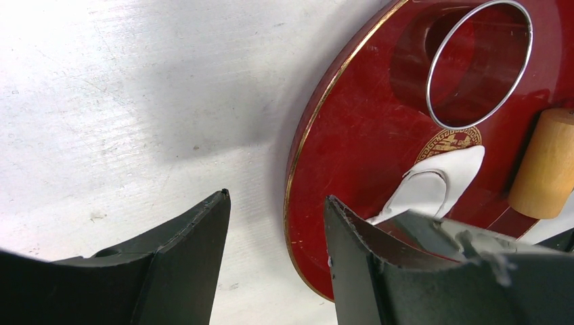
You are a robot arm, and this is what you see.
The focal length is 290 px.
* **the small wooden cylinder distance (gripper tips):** 0.254 m.
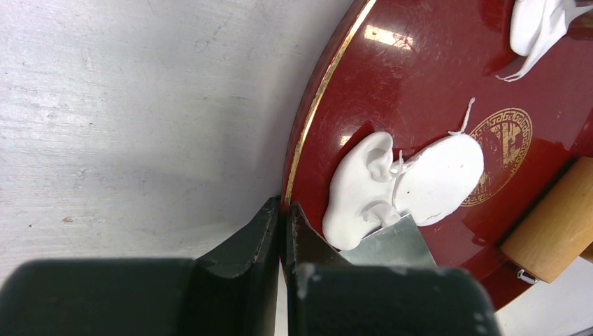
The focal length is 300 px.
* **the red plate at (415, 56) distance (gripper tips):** 0.092 m.
